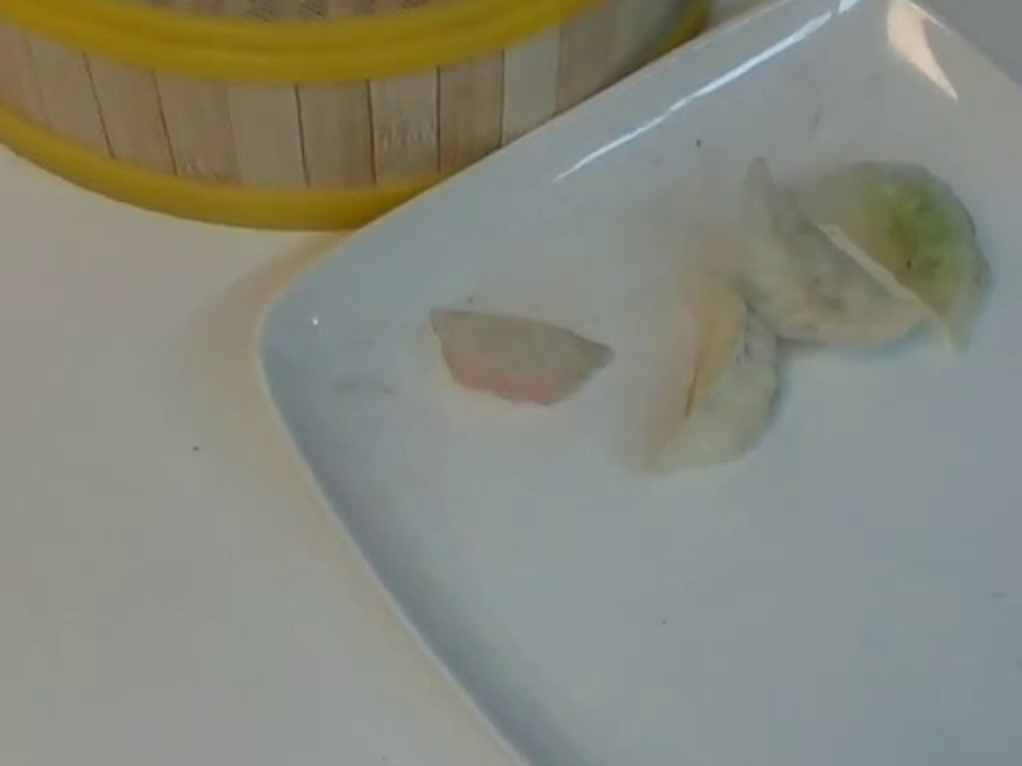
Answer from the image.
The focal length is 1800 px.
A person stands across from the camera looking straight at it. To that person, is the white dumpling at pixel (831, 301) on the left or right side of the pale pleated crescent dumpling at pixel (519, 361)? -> left
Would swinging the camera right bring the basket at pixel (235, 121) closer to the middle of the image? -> no
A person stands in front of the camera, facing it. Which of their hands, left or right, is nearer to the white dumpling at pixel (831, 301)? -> left
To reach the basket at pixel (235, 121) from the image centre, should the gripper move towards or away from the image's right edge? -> away from
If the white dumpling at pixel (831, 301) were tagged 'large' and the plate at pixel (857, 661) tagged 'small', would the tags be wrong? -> yes
